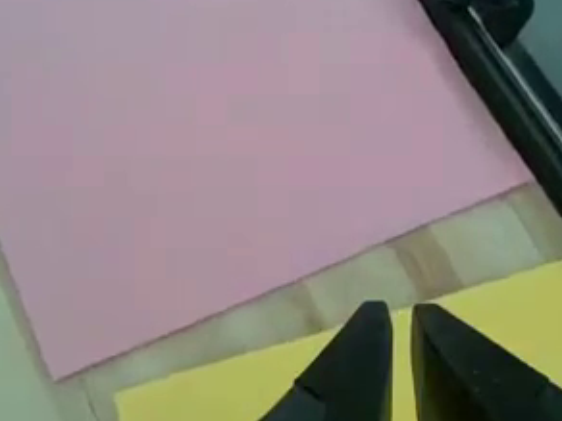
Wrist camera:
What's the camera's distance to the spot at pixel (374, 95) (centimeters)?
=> 40.0 cm.
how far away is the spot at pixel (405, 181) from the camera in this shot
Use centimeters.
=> 37.6 cm.
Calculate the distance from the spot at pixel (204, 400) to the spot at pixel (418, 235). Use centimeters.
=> 15.3 cm.
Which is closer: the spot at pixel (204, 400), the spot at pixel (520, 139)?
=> The spot at pixel (204, 400).
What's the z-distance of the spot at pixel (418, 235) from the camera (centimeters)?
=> 36.1 cm.
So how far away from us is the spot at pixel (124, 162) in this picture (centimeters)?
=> 33.6 cm.
